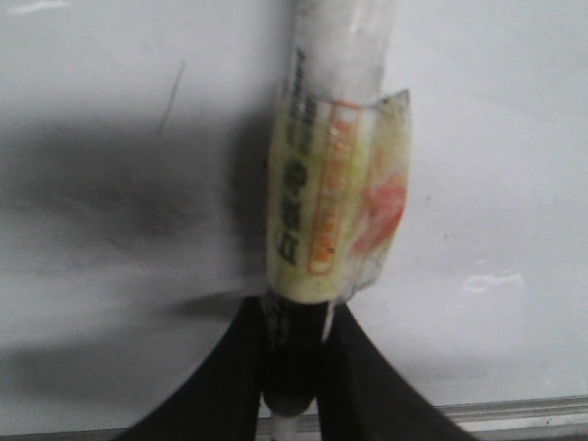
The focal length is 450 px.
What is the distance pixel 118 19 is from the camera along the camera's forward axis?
84 millimetres

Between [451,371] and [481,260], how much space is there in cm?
4.9

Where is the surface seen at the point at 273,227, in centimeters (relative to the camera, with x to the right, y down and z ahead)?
(-0.4, 0.4, 8.0)

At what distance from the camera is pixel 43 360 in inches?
5.55

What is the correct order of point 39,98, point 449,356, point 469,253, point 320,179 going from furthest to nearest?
point 449,356 > point 469,253 > point 39,98 > point 320,179

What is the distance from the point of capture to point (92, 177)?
0.103 meters

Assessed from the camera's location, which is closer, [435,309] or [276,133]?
[276,133]

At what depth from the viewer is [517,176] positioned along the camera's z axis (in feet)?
0.346

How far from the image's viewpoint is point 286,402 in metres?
0.096

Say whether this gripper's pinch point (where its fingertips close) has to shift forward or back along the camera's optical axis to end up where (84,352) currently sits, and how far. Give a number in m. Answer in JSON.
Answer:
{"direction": "forward", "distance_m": 0.023}

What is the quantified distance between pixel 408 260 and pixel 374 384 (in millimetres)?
49

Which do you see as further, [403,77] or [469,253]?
[469,253]

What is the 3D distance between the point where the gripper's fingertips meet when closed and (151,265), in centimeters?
4.1

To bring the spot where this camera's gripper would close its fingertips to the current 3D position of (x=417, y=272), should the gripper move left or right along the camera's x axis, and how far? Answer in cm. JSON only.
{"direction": "right", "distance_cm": 3.4}

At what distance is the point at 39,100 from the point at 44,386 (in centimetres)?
10.2

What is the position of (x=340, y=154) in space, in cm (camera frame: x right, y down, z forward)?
(0.7, -0.7, 7.0)

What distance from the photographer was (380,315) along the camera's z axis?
5.21 inches

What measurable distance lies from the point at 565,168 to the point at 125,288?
11.4 cm

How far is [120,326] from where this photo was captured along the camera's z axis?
133mm

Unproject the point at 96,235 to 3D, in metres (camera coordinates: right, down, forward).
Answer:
(-0.049, 0.008, 0.113)

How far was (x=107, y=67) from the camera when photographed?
8.9 centimetres

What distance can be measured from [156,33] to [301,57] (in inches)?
1.31

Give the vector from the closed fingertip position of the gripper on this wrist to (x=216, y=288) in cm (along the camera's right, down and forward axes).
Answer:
(-2.1, -0.9, 0.8)

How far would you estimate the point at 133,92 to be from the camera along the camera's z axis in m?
0.092

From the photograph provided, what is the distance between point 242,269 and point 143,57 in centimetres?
5.8

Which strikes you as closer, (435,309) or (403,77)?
(403,77)

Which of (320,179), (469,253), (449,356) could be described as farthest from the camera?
(449,356)
